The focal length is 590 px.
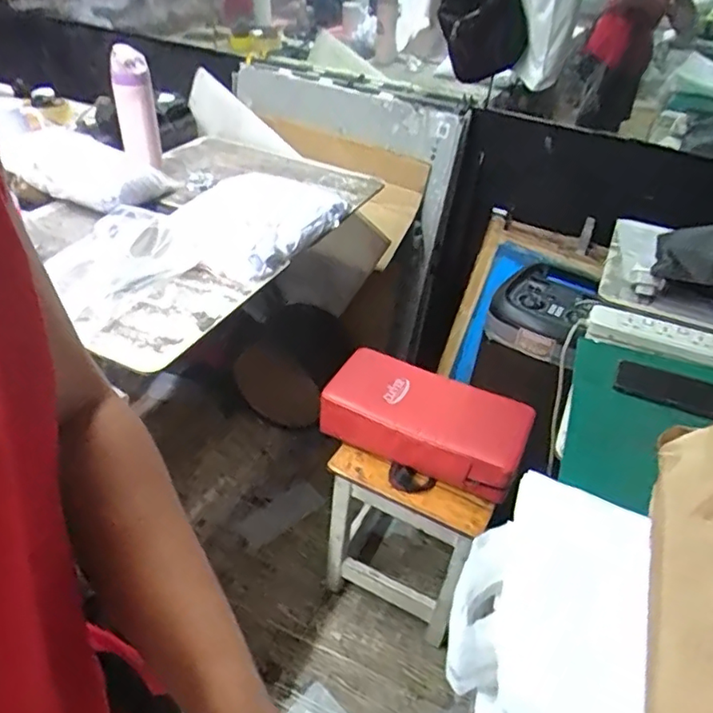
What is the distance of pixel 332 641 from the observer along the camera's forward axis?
136.7 cm

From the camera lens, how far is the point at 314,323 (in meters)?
1.77

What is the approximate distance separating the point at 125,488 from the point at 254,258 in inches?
29.61

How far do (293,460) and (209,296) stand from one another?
82.6cm

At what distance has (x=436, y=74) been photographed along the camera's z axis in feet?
7.00

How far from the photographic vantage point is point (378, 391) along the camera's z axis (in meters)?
1.26

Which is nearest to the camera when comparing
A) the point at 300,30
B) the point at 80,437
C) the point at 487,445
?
the point at 80,437

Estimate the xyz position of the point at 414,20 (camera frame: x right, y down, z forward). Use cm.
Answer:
(14.9, -86.5, 151.4)

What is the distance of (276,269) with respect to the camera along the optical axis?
3.537 ft

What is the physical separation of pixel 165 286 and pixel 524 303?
28.29 inches

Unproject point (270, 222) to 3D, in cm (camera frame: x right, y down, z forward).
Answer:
(-16.5, -25.7, 112.9)

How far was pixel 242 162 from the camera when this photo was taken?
150.8cm

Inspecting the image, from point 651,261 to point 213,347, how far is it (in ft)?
4.09

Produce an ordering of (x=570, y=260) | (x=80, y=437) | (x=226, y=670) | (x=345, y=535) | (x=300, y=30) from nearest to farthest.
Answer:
(x=226, y=670), (x=80, y=437), (x=345, y=535), (x=570, y=260), (x=300, y=30)

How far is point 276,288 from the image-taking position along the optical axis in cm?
184.2

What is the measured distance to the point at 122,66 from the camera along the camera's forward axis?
1.22m

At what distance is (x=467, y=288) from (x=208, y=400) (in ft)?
2.93

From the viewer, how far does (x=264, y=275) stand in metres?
1.07

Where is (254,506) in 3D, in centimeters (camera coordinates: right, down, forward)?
(-29.1, 42.7, 167.8)

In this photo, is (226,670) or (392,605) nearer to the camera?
(226,670)

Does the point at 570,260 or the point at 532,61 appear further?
the point at 570,260

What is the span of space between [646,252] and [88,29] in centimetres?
200.9
